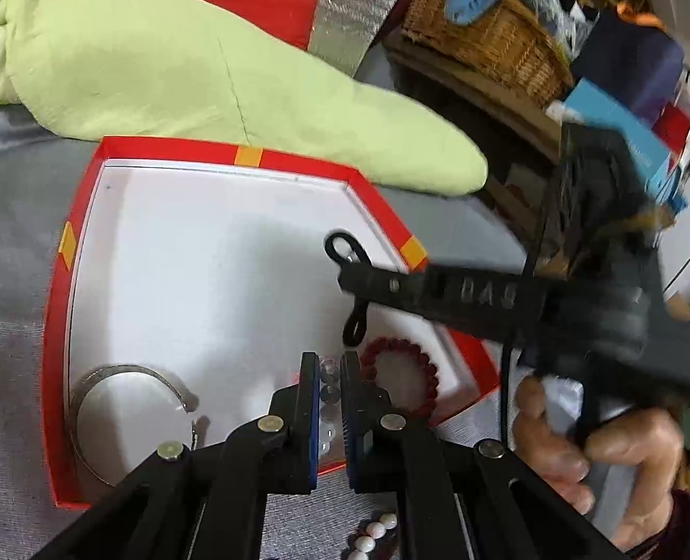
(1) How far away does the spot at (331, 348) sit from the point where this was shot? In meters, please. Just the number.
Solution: 0.197
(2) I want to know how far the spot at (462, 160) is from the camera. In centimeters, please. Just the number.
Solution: 46.0
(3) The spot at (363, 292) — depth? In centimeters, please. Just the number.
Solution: 17.2
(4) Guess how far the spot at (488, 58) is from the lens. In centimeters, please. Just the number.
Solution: 53.7
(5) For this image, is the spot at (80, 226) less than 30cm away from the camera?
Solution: Yes.
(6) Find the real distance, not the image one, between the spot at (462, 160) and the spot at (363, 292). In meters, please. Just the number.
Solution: 0.390
